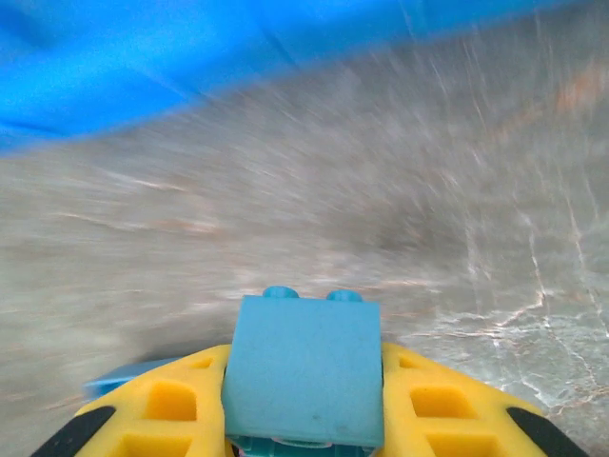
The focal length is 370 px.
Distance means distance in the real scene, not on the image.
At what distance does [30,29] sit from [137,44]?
0.122 meters

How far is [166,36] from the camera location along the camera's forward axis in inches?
4.30

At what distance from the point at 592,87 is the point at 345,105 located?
87mm

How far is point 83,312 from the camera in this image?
19.5 cm

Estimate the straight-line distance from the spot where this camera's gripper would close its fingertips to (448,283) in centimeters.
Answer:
7.5

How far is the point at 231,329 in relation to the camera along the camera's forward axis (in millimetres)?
170

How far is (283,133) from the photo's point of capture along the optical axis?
160 millimetres

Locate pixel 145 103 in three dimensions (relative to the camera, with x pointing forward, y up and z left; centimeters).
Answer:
(14.3, 4.7, 6.3)

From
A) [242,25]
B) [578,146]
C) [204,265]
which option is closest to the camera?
[242,25]

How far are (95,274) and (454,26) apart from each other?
0.198m

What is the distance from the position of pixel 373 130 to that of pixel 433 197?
3.6 cm

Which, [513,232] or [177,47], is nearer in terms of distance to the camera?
[177,47]

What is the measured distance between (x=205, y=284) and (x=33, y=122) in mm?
95

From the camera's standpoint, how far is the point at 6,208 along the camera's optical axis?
208mm

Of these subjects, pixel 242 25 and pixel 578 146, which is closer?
pixel 242 25

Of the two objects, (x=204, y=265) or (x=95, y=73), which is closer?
(x=95, y=73)

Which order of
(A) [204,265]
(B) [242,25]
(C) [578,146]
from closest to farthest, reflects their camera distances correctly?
(B) [242,25], (C) [578,146], (A) [204,265]

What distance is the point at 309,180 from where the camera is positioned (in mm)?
158

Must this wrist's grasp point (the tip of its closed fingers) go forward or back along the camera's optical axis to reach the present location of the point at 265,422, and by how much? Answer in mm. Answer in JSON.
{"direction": "back", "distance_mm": 32}

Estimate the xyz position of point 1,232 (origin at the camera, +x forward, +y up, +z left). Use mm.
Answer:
(210, -4, 175)

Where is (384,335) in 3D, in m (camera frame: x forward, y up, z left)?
(0.151, -0.045, -0.031)

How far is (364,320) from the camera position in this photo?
7.8 cm

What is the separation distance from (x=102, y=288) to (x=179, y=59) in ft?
0.434

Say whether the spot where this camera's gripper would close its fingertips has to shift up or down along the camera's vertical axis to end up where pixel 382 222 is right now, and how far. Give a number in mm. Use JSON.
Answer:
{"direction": "up", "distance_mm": 36}

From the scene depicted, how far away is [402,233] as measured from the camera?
148 millimetres

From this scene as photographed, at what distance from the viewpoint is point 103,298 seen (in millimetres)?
191

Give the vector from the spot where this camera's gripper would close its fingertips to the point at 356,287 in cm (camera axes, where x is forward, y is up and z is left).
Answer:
(6.0, 1.0, -1.9)
